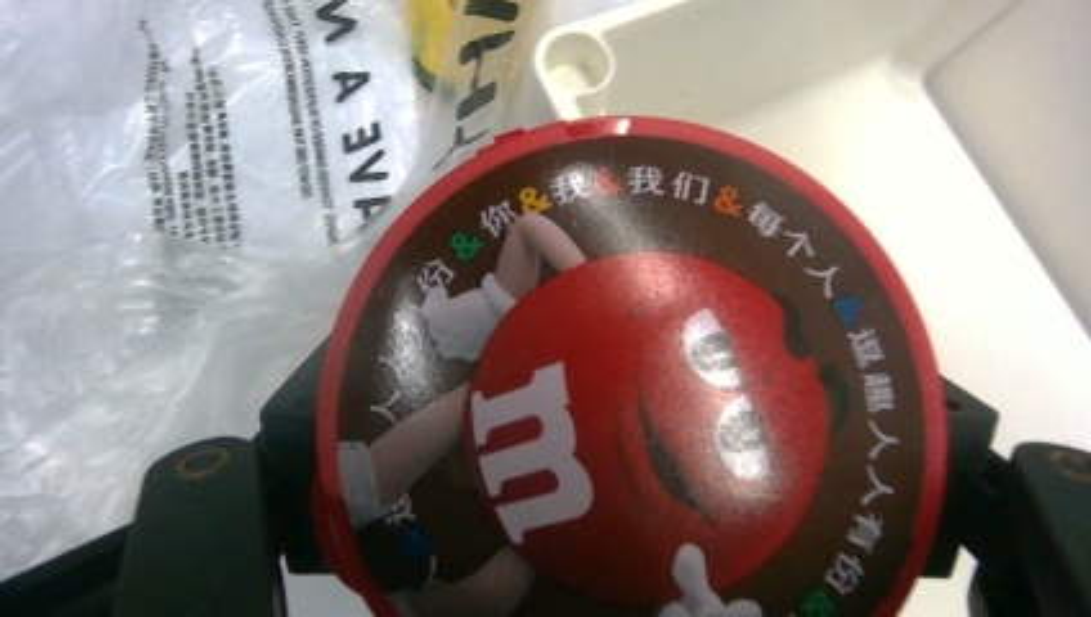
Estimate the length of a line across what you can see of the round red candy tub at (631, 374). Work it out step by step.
Physical size ~ 5.9 cm
Opposite edges: (325, 366), (935, 366)
Size in pixels = 935 - 325 = 610 px
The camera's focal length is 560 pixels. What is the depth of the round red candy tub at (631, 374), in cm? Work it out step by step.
Distance from the camera = focal length * physical size / size in pixels = 560 * 5.9 / 610 = 5.4 cm
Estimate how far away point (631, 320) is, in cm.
5.4
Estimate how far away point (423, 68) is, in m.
0.207
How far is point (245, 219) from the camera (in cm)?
19.7
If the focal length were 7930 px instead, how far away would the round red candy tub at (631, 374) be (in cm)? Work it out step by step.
Distance from the camera = focal length * physical size / size in pixels = 7930 * 5.9 / 610 = 76.7 cm
